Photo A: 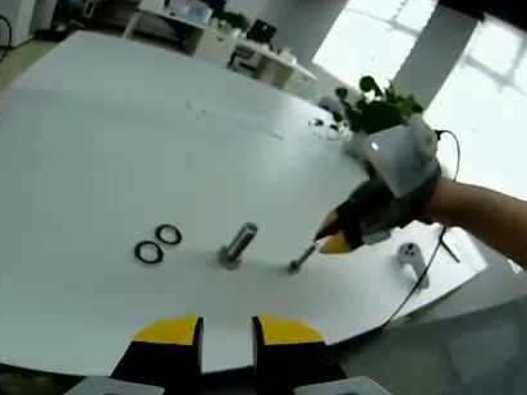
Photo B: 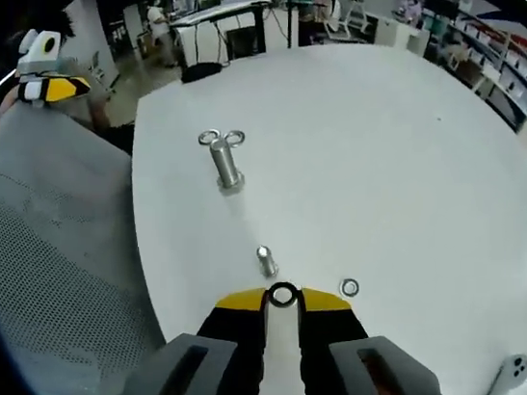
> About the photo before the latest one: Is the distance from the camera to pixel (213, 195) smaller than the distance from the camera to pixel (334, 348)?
no
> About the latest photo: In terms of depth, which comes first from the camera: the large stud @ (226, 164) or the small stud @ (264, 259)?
It's the small stud.
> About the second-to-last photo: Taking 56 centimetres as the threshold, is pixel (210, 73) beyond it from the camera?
yes
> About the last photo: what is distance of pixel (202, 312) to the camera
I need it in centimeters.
Maybe 17.2 centimetres.
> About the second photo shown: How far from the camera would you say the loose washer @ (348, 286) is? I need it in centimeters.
I'd say 17.1 centimetres.
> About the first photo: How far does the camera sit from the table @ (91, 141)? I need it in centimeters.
Roughly 37.1 centimetres.
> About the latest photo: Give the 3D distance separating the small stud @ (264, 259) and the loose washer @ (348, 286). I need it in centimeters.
Just about 9.5 centimetres.
